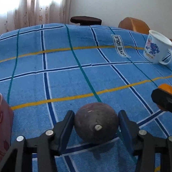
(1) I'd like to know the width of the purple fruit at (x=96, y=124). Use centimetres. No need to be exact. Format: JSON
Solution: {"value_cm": 5}
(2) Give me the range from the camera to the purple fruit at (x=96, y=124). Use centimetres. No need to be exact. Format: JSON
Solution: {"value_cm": 9}
